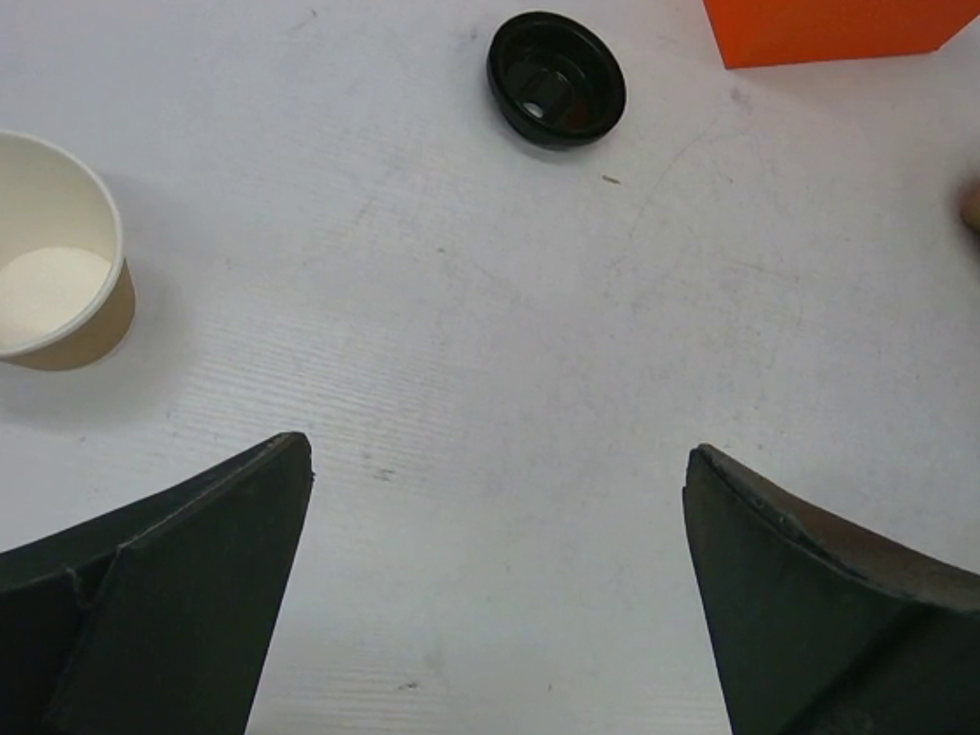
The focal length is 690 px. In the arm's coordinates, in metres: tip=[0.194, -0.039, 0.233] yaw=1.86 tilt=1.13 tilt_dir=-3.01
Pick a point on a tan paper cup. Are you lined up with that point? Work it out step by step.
Tan paper cup: at (49, 301)
Going straight down, the gripper lands at: (380, 498)
Error right in the image ≈ -0.163 m
Error up in the image ≈ 0.089 m
Image right, in the arm's axes = (cos(yaw), sin(yaw)) = (cos(1.86), sin(1.86)) = (-0.285, 0.958)
Image up, in the arm's axes = (-sin(yaw), cos(yaw)) = (-0.958, -0.285)
Move = error right · image right + error up · image up = -0.163 · (-0.285, 0.958) + 0.089 · (-0.958, -0.285) = (-0.039, -0.182) m
Target = tip + move = (0.194, -0.039) + (-0.039, -0.182) = (0.155, -0.221) m
Length of the move = √((-0.039)² + (-0.182)²) = 0.186 m
Lined up (within 0.02 m)? 0.186 ≥ 0.02, so no
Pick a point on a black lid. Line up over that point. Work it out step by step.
Black lid: at (553, 77)
Going straight down, the gripper lands at: (380, 498)
Error right in the image ≈ 0.092 m
Error up in the image ≈ 0.262 m
Image right, in the arm's axes = (cos(yaw), sin(yaw)) = (cos(1.86), sin(1.86)) = (-0.285, 0.958)
Image up, in the arm's axes = (-sin(yaw), cos(yaw)) = (-0.958, -0.285)
Move = error right · image right + error up · image up = 0.092 · (-0.285, 0.958) + 0.262 · (-0.958, -0.285) = (-0.277, 0.013) m
Target = tip + move = (0.194, -0.039) + (-0.277, 0.013) = (-0.083, -0.026) m
Length of the move = √((-0.277)² + 0.013²) = 0.277 m
Lined up before moving (within 0.02 m)? 0.277 ≥ 0.02, so no
